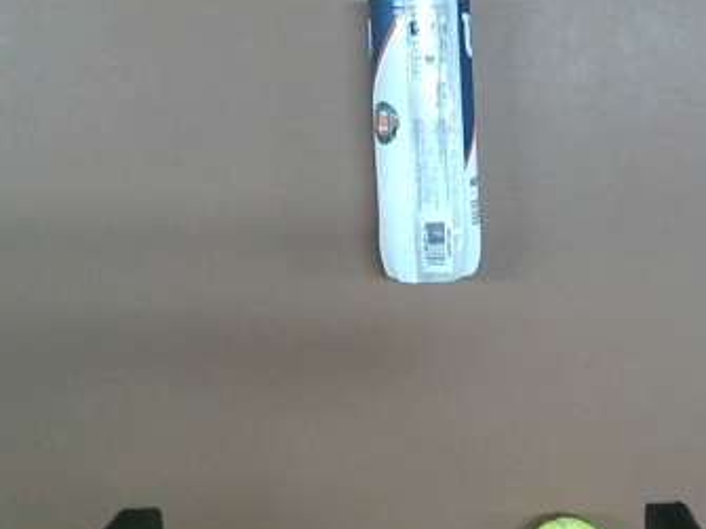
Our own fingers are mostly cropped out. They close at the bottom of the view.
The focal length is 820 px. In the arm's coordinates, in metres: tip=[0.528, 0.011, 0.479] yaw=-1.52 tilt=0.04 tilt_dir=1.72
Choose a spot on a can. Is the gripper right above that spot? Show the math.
Can: pixel (420, 17)
Spot straight below the gripper: (465, 233)
Offset right in the image: about -0.028 m
Offset up in the image: about 0.150 m
Image right, in the arm's axes = (cos(yaw), sin(yaw)) = (cos(-1.52), sin(-1.52)) = (0.051, -0.999)
Image up, in the arm's axes = (-sin(yaw), cos(yaw)) = (0.999, 0.051)
Move = offset right * image right + offset up * image up = -0.028 * (0.051, -0.999) + 0.150 * (0.999, 0.051) = (0.148, 0.036) m
New position = tip + move = (0.528, 0.011) + (0.148, 0.036) = (0.676, 0.047) m
Length of the move = sqrt(0.148^2 + 0.036^2) = 0.152 m
Lined up (within 0.02 m)? 0.152 >= 0.02, so no
